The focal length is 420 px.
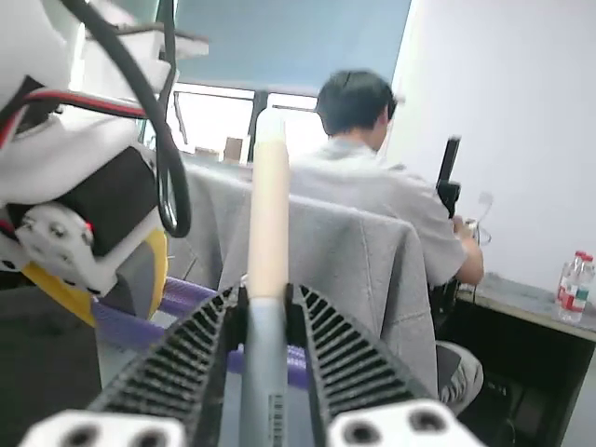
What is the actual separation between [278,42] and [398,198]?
185.9 centimetres

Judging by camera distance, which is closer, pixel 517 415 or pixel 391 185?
pixel 391 185

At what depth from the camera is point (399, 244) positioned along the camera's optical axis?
542 mm

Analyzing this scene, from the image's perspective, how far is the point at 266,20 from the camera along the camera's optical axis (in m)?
2.374

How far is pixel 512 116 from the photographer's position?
165.9cm

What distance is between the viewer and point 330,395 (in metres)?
0.086

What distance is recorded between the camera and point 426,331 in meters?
0.555

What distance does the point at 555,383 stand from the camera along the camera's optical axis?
1.306m

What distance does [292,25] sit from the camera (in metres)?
2.279

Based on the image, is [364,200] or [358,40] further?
[358,40]

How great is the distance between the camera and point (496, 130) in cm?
168.9

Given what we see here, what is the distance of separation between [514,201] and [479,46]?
65.9 centimetres

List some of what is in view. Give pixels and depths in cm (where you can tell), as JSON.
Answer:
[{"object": "pouch", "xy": [187, 304]}, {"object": "pen", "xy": [267, 213], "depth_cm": 14.5}]

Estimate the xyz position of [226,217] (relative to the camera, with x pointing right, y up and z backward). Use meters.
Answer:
(-0.122, 0.010, -0.651)

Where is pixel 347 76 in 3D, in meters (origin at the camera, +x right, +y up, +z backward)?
(0.092, 0.318, -0.911)

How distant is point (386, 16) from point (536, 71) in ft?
2.426

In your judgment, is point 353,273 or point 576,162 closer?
point 353,273
